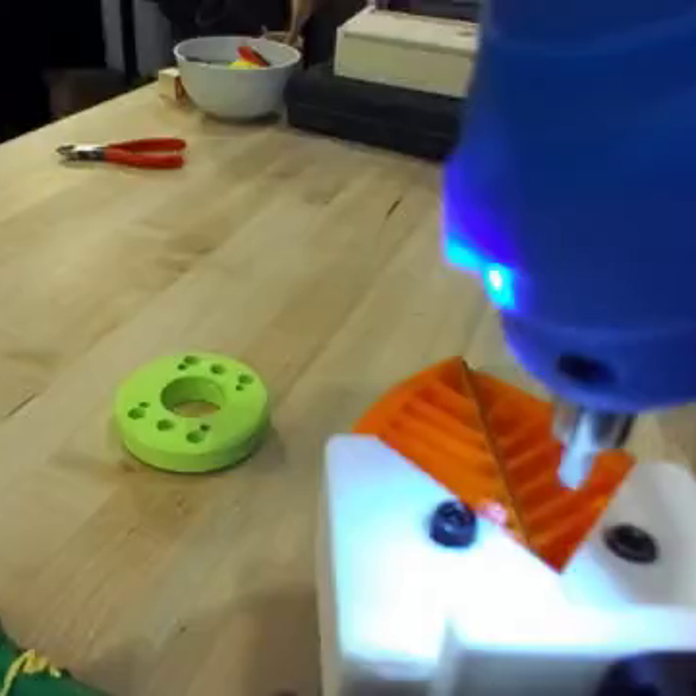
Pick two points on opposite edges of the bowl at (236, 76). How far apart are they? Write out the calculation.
True span ≈ 13.9 cm
Opposite edges: (174, 78), (289, 78)
Span in the image = 289 - 174 = 115 px
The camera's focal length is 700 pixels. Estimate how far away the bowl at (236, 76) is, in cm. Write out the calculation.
Distance from the camera = focal length × true span / span in the image = 700 × 13.9 / 115 = 84.6 cm
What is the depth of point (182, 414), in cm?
41.8
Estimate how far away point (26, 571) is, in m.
0.33
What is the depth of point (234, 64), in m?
0.88
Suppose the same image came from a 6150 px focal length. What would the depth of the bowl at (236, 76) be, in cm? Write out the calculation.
Distance from the camera = focal length × true span / span in the image = 6150 × 13.9 / 115 = 743.3 cm
